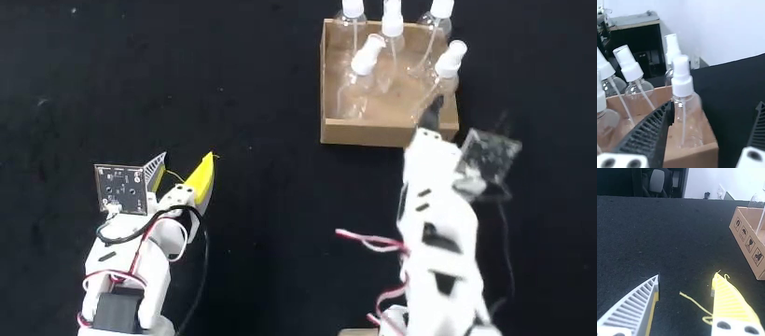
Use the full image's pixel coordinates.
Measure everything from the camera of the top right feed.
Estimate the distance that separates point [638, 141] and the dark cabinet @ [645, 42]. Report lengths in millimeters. 1780 millimeters
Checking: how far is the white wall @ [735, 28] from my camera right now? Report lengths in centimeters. 71.9 centimeters
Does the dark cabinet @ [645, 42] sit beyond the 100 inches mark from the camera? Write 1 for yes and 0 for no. 0
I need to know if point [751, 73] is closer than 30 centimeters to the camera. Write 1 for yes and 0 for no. 0
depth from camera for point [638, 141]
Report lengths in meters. 0.090 meters
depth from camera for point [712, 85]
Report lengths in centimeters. 38.0 centimeters
